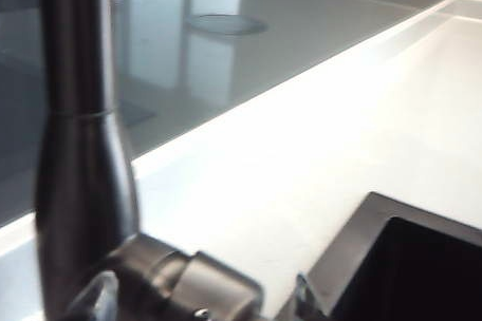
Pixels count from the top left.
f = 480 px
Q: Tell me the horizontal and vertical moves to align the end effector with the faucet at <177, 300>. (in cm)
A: 1.5 centimetres left; 5.5 centimetres down
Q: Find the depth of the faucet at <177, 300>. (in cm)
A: 15.8 centimetres
